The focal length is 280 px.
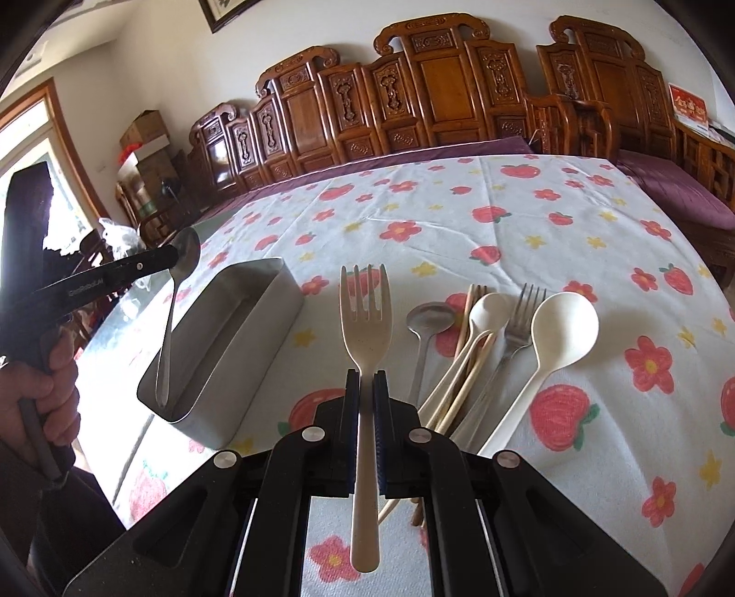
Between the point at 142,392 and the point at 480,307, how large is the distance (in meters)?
0.34

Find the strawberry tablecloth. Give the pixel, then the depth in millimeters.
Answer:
(506, 221), 317 millimeters

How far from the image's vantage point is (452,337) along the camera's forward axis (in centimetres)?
22.3

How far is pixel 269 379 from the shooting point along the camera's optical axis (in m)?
0.25

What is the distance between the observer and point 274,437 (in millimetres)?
203

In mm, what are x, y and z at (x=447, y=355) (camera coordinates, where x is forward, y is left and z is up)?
(212, -64, -35)

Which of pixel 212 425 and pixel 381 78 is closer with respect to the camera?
pixel 212 425

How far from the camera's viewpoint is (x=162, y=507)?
0.135 ft

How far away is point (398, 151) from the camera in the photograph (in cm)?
112.8

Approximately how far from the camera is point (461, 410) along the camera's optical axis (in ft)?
0.57

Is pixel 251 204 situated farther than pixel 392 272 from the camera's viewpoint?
Yes

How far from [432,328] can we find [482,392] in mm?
73

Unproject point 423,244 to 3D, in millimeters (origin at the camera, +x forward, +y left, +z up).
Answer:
(330, -69, 79)

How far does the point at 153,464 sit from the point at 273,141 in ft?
5.13

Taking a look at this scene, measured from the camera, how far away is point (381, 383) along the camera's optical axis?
0.348ft

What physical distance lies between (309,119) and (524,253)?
1.34 meters

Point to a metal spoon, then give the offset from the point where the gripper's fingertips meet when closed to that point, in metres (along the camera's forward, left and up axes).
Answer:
(425, 331), offset (0.102, -0.048, 0.019)

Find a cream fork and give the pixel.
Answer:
(365, 322)

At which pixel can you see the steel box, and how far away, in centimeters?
(257, 322), 24.5 centimeters

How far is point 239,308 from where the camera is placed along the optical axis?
0.35m

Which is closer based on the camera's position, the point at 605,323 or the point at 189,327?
the point at 605,323

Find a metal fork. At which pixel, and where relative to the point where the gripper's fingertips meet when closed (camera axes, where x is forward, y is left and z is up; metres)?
(519, 322), offset (0.078, -0.125, 0.027)
